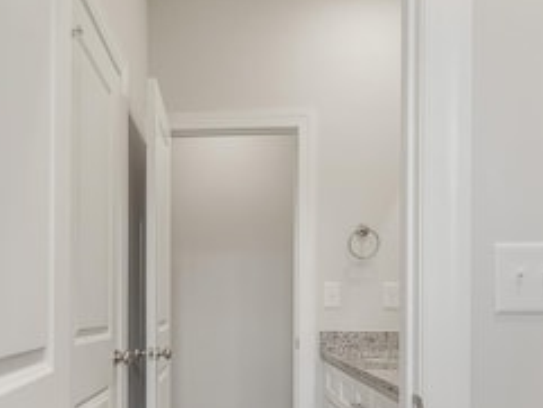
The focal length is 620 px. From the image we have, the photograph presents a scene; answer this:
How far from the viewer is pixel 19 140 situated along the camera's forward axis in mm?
731

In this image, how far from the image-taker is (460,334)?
1.13 meters

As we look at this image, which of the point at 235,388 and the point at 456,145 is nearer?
the point at 456,145

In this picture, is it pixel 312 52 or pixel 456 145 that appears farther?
pixel 312 52

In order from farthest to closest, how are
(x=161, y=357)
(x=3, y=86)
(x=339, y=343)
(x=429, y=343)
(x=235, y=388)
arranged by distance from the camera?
(x=235, y=388)
(x=339, y=343)
(x=161, y=357)
(x=429, y=343)
(x=3, y=86)

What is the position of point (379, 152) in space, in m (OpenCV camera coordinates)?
(0.52, -0.24, 3.35)

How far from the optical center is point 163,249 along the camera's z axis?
2.53 meters

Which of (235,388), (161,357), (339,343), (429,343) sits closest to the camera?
(429,343)

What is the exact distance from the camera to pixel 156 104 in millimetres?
2503

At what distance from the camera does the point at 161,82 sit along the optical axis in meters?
3.33

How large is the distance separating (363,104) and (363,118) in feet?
0.23

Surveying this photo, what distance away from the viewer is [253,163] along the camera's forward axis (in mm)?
4399

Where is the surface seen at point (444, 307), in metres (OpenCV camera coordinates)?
(0.30, 0.19, 1.13)

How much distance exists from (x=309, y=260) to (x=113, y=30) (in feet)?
4.92

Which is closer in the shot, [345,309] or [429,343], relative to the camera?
[429,343]

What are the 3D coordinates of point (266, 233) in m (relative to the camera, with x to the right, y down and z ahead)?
(-0.05, 0.22, 4.31)

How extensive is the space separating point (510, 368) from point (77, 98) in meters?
1.24

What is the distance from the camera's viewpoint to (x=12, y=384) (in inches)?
26.3

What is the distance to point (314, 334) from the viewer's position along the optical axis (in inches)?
124

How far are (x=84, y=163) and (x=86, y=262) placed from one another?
0.28 meters

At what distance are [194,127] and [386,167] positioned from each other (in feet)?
3.27

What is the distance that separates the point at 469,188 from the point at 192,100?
2.37 m

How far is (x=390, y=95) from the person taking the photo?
3396mm
